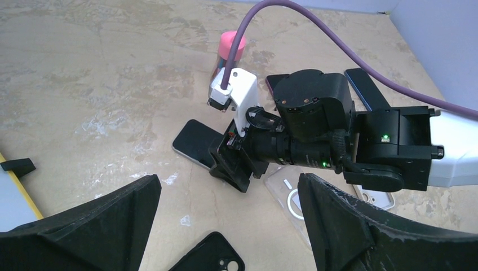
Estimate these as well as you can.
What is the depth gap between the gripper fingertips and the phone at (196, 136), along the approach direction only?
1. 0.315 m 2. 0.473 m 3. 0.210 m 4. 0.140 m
3.
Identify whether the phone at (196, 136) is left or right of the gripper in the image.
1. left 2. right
1.
